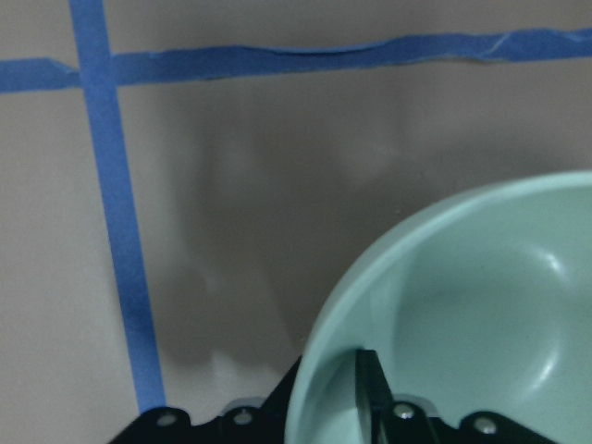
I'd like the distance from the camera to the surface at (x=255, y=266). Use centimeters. 15.4cm.
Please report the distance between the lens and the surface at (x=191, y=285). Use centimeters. 15.3cm.
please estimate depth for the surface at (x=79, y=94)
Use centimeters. 13.8cm.
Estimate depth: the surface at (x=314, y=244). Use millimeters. 155mm.
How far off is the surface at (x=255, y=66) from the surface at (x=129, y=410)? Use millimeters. 132mm.
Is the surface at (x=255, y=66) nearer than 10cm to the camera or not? No.
